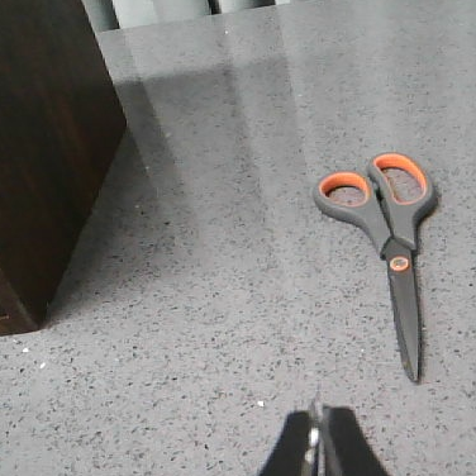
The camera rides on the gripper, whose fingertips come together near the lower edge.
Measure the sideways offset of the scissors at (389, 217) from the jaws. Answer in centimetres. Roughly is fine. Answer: right: 5
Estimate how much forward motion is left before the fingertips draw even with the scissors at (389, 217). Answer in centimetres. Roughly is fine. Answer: 28
